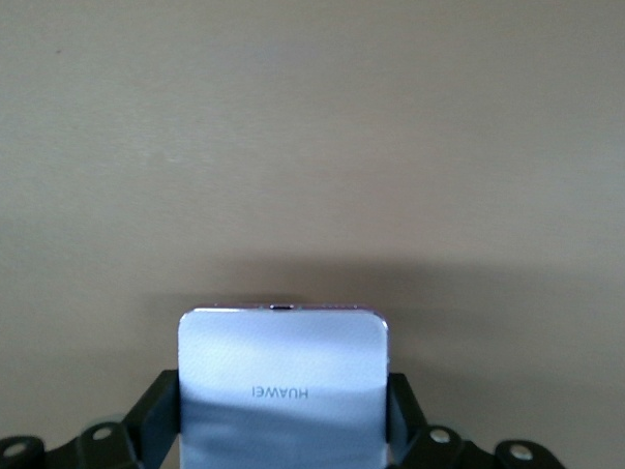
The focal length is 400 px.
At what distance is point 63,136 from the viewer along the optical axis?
17.6 centimetres

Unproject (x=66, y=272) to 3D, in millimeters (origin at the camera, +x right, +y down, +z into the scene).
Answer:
(-110, 17, 179)

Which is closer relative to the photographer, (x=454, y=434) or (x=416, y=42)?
(x=454, y=434)

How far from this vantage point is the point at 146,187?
0.178m

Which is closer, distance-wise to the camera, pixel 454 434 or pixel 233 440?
pixel 454 434

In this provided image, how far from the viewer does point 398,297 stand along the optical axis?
18.3 cm

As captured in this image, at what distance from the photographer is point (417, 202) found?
18.1cm

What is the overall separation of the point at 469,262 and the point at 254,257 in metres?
0.098

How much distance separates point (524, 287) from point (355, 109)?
113mm

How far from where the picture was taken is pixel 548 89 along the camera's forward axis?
180 mm

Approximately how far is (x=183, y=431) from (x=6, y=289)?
11.0 cm

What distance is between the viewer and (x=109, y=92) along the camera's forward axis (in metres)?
0.176

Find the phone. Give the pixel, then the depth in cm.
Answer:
(281, 389), 13.7 cm

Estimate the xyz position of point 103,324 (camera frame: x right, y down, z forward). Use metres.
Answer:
(-0.094, 0.041, 0.180)

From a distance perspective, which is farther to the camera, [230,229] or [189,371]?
[230,229]

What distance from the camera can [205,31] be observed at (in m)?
0.176

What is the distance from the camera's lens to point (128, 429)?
0.373 ft

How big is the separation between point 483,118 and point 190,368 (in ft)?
0.526
